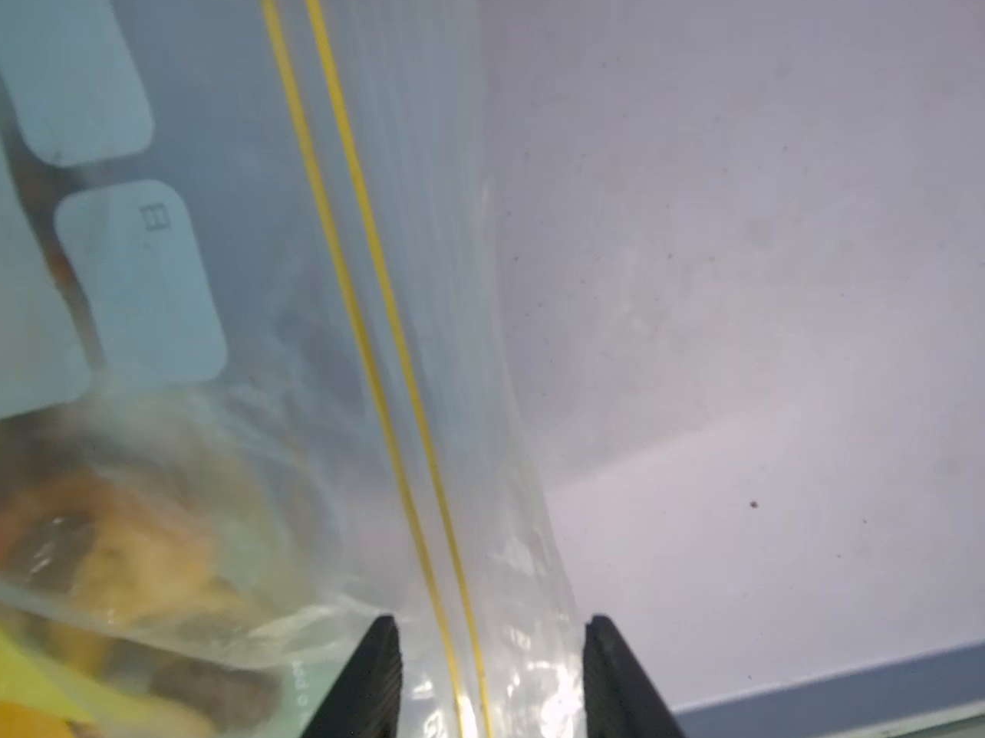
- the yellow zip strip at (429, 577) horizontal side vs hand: left
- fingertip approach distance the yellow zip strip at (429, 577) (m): 0.024
